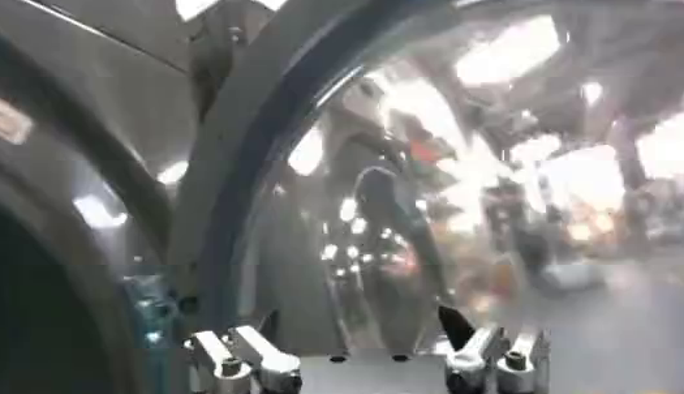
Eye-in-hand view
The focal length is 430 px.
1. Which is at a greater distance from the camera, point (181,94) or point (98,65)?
point (181,94)
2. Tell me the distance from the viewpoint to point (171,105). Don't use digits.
forty-nine centimetres
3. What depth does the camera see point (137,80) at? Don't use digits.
forty-five centimetres
